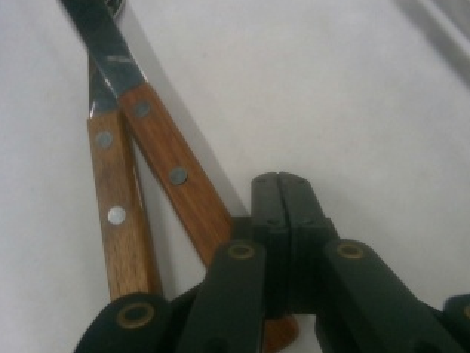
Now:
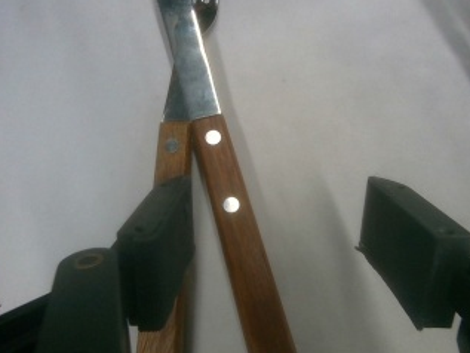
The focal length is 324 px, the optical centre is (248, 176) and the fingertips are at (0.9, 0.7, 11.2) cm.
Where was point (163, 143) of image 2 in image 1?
[95, 139]
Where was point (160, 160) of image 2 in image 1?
[96, 159]
